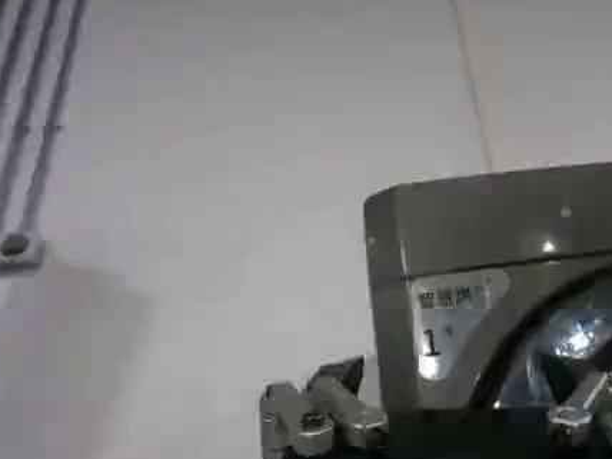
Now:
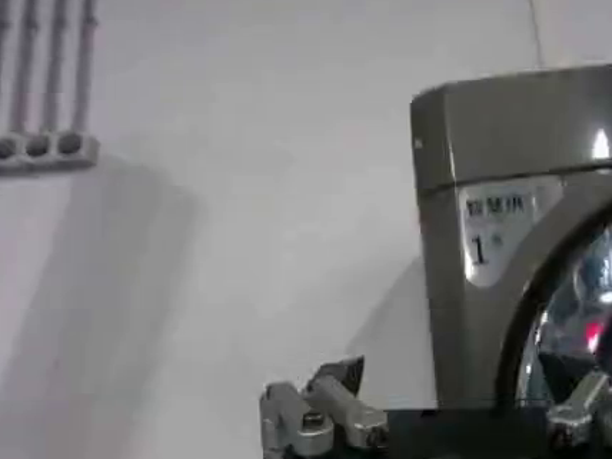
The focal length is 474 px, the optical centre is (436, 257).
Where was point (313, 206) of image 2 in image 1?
[270, 304]
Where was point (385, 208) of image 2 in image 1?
[343, 305]
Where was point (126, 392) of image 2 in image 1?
out of view
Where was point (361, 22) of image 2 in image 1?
[322, 131]
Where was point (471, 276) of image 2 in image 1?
[423, 369]
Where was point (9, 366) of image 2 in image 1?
out of view
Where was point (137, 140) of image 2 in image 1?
[89, 240]
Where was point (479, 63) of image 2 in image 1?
[434, 168]
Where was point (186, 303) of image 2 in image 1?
[124, 412]
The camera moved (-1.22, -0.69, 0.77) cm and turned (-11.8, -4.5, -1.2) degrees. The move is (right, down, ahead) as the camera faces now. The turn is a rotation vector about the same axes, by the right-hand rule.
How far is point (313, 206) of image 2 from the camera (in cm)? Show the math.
Same point in image 1: (270, 304)
Lens distortion: small
Corrected for the turn = (270, 304) rotated by (11.8, 4.5, 1.2) degrees = (311, 203)
Disparity in y = 203 − 206 = -3 px, too small to triangulate
Depth ≈ 153.9 cm
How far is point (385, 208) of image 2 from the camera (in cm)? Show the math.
Same point in image 1: (343, 305)
Lens distortion: small
Corrected for the turn = (343, 305) rotated by (11.8, 4.5, 1.2) degrees = (381, 205)
Disparity in x = 381 − 385 = -4 px, too small to triangulate
Depth ≈ 152.5 cm
